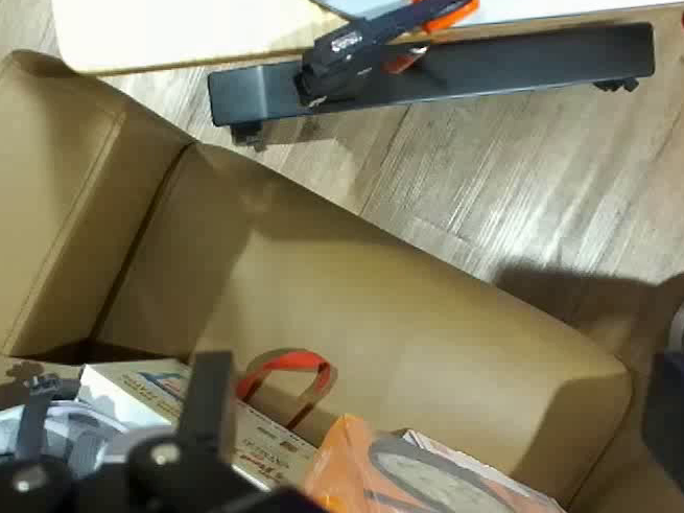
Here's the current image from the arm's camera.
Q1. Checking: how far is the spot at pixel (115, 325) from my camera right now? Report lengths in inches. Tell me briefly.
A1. The distance between the lens and the spot at pixel (115, 325) is 31.8 inches.

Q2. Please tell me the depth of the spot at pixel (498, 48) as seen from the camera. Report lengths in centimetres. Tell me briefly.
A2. The spot at pixel (498, 48) lies at roughly 120.4 centimetres from the camera.

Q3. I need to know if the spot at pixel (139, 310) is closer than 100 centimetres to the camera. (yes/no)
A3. yes

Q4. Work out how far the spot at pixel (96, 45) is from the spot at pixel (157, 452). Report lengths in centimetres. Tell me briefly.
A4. Straight-line distance, the spot at pixel (96, 45) to the spot at pixel (157, 452): 43.6 centimetres.

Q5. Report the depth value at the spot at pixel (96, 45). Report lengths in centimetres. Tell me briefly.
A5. Relative to the camera, the spot at pixel (96, 45) sits at a depth of 49.5 centimetres.

